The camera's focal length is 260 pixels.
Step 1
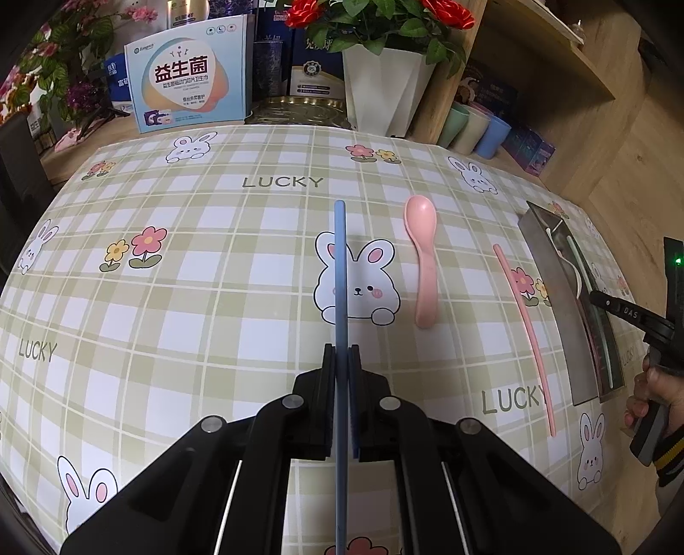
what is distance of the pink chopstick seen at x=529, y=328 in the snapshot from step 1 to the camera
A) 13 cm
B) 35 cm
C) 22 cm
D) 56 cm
C)
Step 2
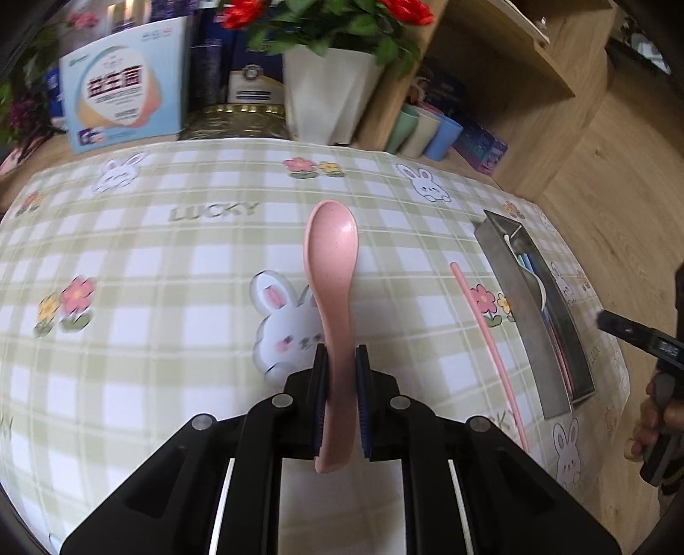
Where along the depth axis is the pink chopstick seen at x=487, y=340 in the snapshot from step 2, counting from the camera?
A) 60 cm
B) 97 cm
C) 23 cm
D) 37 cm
C)
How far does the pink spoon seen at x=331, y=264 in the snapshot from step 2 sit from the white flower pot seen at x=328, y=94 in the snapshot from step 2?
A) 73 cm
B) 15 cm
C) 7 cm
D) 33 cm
D)
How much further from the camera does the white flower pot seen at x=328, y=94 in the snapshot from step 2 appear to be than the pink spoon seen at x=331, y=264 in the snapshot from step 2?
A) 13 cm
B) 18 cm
B)
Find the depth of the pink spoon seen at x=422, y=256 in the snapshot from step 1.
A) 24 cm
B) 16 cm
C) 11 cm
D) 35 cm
A)
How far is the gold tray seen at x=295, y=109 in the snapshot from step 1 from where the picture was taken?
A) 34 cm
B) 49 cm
B)
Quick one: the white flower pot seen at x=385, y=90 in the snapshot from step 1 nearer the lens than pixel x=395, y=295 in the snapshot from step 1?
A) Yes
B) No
B)
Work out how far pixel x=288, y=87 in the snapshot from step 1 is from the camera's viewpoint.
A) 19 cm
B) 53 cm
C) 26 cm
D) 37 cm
B)
